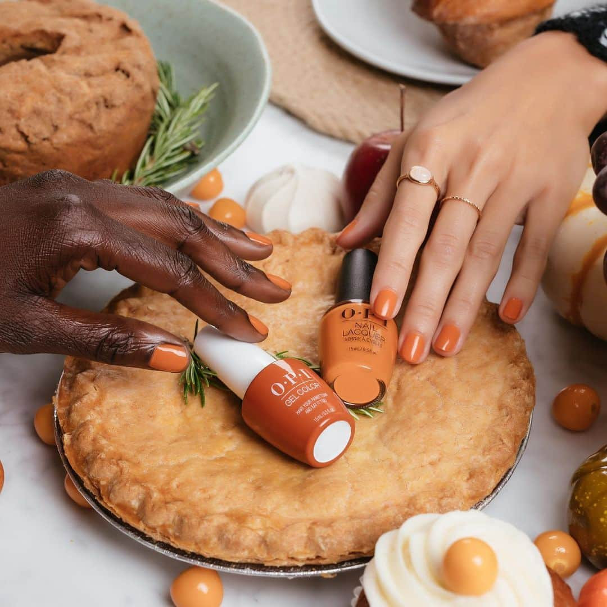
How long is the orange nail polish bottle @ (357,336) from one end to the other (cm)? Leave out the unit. 7.7
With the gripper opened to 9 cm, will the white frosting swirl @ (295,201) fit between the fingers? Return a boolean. true
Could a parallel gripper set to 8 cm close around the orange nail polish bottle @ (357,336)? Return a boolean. true
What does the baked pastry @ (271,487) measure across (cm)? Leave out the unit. 21.8
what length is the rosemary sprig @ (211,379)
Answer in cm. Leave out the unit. 10.0
